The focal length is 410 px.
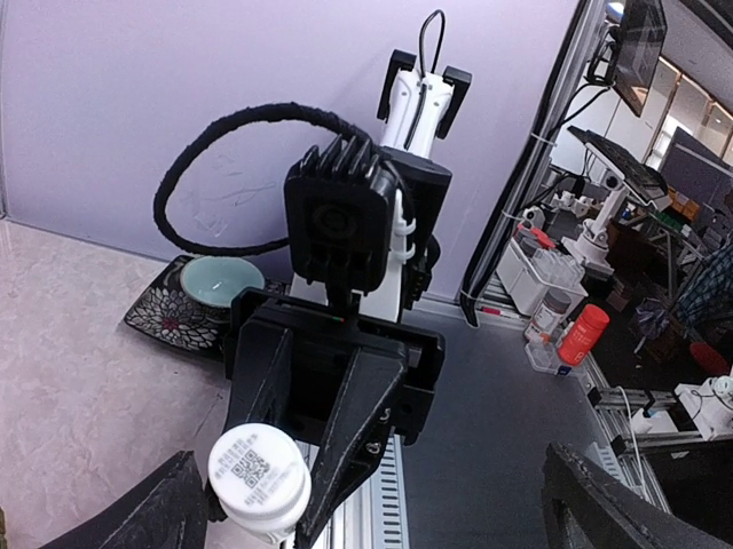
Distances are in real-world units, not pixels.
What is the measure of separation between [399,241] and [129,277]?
0.57 metres

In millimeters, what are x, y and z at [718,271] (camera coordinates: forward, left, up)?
(2113, -2489, 25)

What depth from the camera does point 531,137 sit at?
606 millimetres

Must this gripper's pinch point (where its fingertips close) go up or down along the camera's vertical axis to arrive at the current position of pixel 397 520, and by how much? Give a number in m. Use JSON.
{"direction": "down", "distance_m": 0.214}

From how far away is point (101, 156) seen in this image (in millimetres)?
607

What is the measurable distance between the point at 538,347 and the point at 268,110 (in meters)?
0.70

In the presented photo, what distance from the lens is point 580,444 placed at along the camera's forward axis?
537mm

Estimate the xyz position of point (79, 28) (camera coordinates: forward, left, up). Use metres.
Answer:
(0.476, 0.493, 0.423)

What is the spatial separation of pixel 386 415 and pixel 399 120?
0.28 meters

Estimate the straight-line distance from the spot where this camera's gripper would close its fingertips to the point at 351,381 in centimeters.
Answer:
5.1

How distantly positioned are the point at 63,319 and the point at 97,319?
0.177ft

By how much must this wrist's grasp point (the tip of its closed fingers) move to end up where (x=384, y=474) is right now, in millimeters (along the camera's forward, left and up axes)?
(333, -18, -178)

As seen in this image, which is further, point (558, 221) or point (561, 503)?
point (558, 221)

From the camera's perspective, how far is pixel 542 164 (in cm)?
61.5

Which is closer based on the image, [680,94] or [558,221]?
[558,221]

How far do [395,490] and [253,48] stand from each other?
2.081 feet

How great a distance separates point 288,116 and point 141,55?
23.29 inches

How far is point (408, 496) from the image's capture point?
41.0 cm

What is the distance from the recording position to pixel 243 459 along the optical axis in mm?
93

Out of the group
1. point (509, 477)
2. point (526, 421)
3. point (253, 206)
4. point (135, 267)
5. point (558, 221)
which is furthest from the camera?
point (558, 221)

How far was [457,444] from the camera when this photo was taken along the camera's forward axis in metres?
0.49

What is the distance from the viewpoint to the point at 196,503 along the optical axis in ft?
0.29

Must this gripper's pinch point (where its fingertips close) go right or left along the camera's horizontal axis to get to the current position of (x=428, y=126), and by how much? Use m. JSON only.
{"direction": "right", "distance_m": 0.056}

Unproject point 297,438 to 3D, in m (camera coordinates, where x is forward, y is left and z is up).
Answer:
(0.185, 0.034, -0.080)

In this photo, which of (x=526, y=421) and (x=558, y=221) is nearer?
(x=526, y=421)

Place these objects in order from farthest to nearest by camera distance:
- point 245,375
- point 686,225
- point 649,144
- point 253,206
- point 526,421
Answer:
1. point 649,144
2. point 686,225
3. point 253,206
4. point 526,421
5. point 245,375

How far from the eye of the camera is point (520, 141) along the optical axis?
2.040ft
